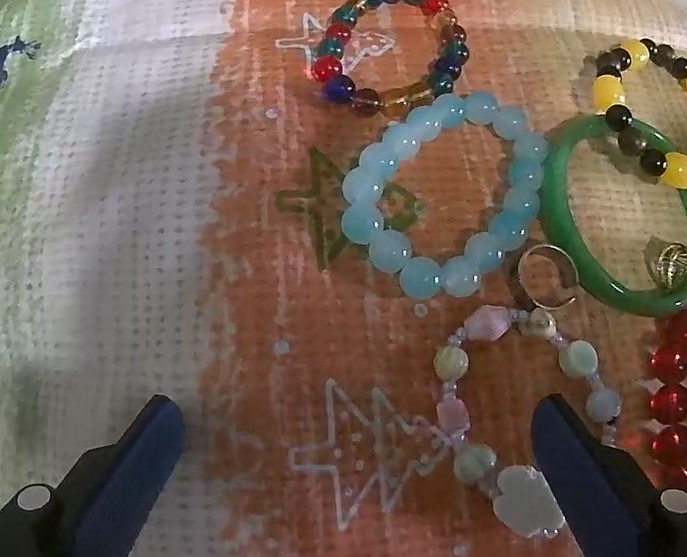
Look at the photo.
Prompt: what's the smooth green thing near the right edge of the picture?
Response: it's a green bangle.

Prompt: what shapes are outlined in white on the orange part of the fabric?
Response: they're spiky, star-like outlines.

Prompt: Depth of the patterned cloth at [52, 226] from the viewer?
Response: 13.0cm

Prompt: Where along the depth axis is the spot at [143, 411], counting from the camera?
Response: 9.8cm

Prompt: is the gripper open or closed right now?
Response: it's open, with its two fingers spread apart.

